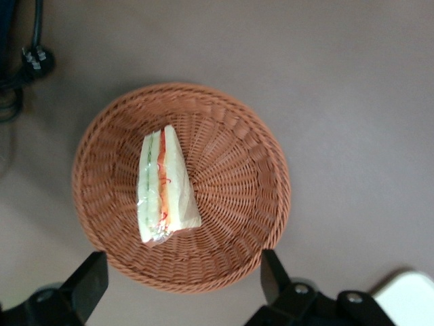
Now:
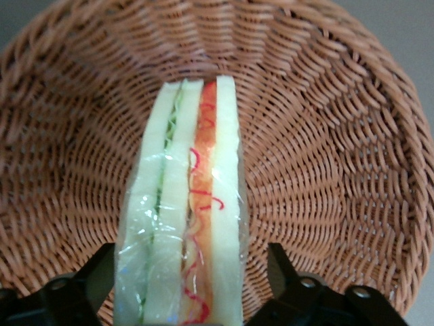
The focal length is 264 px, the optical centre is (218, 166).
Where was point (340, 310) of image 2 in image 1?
on the gripper
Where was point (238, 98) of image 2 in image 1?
[181, 130]
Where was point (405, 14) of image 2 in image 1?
[255, 56]
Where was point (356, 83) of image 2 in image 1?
[226, 110]
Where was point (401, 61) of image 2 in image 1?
[262, 80]
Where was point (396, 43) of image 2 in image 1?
[256, 72]
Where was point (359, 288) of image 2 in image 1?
on the gripper
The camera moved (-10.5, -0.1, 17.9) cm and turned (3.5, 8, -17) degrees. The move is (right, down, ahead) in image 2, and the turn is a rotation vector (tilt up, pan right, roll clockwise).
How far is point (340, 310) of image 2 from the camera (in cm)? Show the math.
In image 1: it moves with the camera, so can't triangulate
Depth by eye ≈ 9.7 cm
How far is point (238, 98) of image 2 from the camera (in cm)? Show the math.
In image 1: (181, 130)
Lens distortion: small
With the camera's turn undone = (181, 130) rotated by (-3.5, -8, 17) degrees = (154, 130)
Disparity in x = 154 - 238 = -84 px
Pixels from centre = 154 - 218 = -64 px
Depth = (focal length * move right - pixels from centre * move ahead) / disparity = (264 * (-10.5) - (-64) * 17.9) / (-84) = (-2772 - (-1145.6)) / (-84) = -1626.4 / (-84) = 19.4 cm
